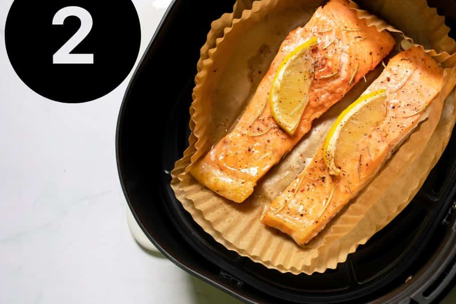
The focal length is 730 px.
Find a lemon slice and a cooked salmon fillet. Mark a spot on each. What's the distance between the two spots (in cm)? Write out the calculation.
Lemon slice: at (293, 87), depth ≈ 47.4 cm
Cooked salmon fillet: at (325, 92), depth ≈ 48.5 cm
Offset in the image plane ≈ 2.1 cm
Depth offset = 48.5 - 47.4 = 1.1 cm
Straight-line distance = sqrt(offset in the image plane^2 + depth offset^2) = sqrt(2.1^2 + 1.1^2) = 2.4 cm
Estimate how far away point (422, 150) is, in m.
0.45
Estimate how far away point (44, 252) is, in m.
0.52
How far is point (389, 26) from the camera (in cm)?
47.8
